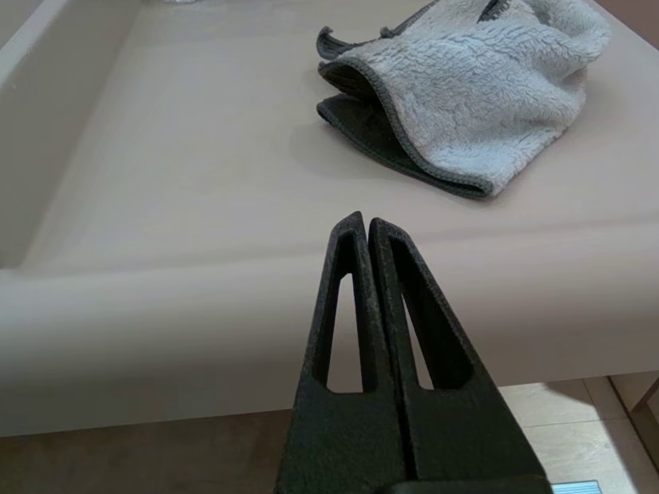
What is the direct line distance between the towel at [477, 83] and the spot at [625, 306]? Use a full sentence.
=> In the real scene, the towel at [477, 83] and the spot at [625, 306] are separated by 0.120 metres, point to point.
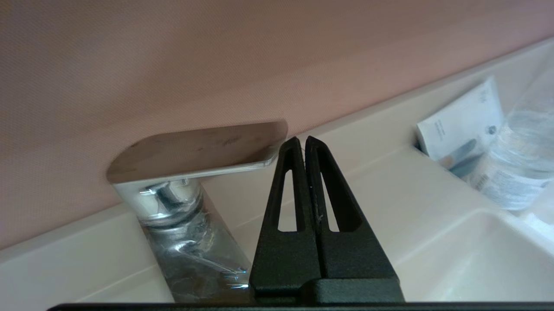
What is the direct line distance between the spot at [88, 204] and the spot at [396, 224]? Use a full sentence.
=> In the real scene, the spot at [88, 204] and the spot at [396, 224] are separated by 0.307 metres, point to point.
